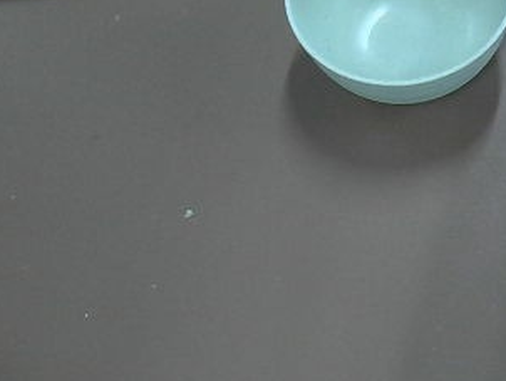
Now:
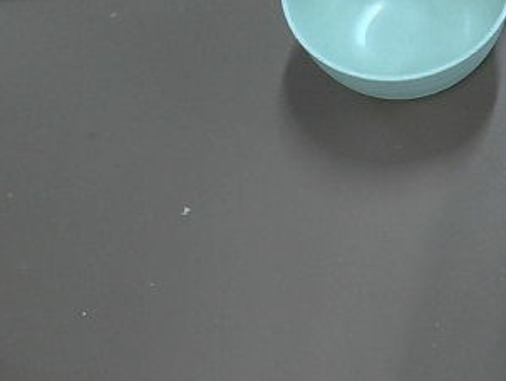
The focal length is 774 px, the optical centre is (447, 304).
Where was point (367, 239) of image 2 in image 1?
[369, 242]
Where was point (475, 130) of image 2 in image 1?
[477, 134]
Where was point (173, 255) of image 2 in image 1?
[175, 258]
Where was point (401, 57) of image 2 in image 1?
[403, 62]
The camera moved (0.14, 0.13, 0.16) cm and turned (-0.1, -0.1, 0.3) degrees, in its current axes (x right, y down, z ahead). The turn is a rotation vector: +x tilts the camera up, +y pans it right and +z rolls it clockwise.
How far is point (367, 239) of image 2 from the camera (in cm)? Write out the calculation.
Same point in image 1: (369, 242)
Lens distortion: small
Corrected for the turn = (369, 242) rotated by (0.1, 0.1, -0.3) degrees = (370, 241)
Shift in x = 370 - 367 = 3 px, too small to triangulate
Depth by eye ≈ 45.9 cm
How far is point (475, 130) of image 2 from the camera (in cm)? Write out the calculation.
Same point in image 1: (477, 134)
Lens distortion: small
Corrected for the turn = (477, 134) rotated by (0.1, 0.1, -0.3) degrees = (477, 132)
Shift in x = 477 - 475 = 2 px, too small to triangulate
Depth by eye ≈ 47.6 cm
